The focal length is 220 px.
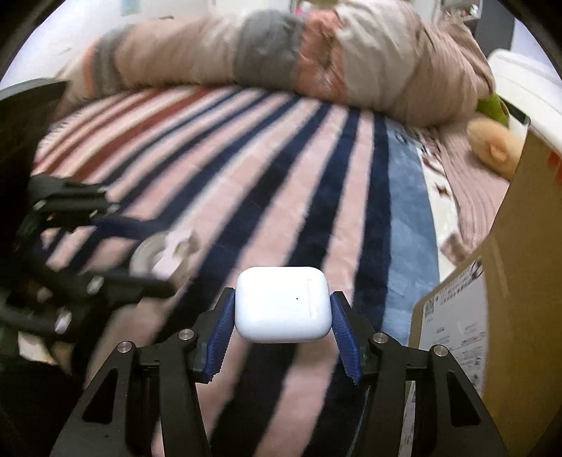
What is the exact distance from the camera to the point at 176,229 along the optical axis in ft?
0.625

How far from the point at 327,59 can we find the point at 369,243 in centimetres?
43.2

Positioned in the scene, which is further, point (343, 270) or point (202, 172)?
point (202, 172)

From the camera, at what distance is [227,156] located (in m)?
0.263

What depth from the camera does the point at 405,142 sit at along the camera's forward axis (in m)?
0.359

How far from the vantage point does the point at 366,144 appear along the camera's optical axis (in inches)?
12.76

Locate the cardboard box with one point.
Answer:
(520, 267)

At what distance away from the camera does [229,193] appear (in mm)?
223

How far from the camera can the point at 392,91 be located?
0.349 metres

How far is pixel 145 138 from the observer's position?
287 millimetres

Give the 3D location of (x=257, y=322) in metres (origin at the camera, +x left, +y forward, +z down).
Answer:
(0.012, 0.105, 0.043)

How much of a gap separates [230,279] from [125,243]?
0.118m

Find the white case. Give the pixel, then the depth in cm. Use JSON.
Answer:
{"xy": [283, 304], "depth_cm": 11.1}

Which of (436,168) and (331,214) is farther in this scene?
(436,168)

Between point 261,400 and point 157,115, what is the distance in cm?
50.1

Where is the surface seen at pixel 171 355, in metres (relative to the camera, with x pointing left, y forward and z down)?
(0.040, 0.064, 0.042)

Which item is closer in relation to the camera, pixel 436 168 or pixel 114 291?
pixel 114 291

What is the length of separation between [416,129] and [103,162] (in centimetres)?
68.5

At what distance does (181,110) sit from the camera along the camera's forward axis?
0.356 meters
